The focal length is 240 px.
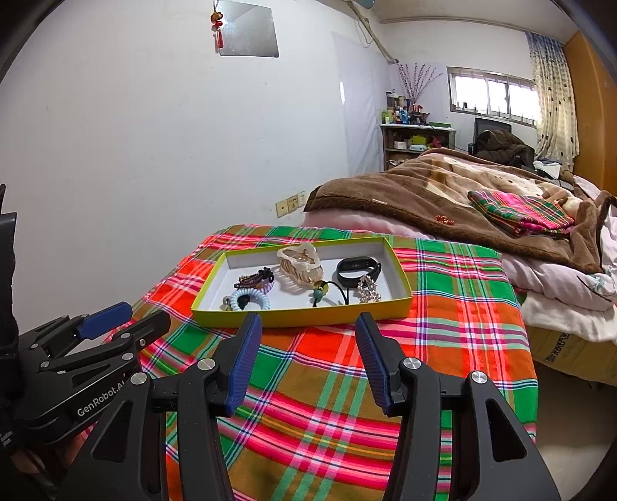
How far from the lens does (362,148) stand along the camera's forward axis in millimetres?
1877

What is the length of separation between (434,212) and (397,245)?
27.1 centimetres

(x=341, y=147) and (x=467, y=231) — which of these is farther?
(x=341, y=147)

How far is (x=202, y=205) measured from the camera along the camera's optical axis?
0.986 metres

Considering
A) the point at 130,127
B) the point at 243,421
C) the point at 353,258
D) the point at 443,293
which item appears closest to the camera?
the point at 243,421

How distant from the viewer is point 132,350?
101 millimetres

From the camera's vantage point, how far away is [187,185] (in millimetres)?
898

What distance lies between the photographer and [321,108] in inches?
53.84

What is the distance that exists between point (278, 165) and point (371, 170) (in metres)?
1.168

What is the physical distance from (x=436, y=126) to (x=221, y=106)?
2061 millimetres

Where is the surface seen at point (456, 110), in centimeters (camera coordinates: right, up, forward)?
(157.1, 155.7, 175.6)

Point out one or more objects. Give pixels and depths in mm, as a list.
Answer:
- plaid cloth (316,385): 210 mm
- shallow yellow-green cardboard tray (301,317): 268 mm

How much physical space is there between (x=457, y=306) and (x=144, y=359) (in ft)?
1.391

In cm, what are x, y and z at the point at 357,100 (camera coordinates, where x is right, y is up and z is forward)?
(42.9, 134.0, 164.2)

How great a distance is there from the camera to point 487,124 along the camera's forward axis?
1.554 metres

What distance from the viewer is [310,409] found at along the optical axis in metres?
0.189

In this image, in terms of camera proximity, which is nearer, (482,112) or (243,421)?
(243,421)

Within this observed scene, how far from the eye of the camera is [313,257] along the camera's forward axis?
0.344 m
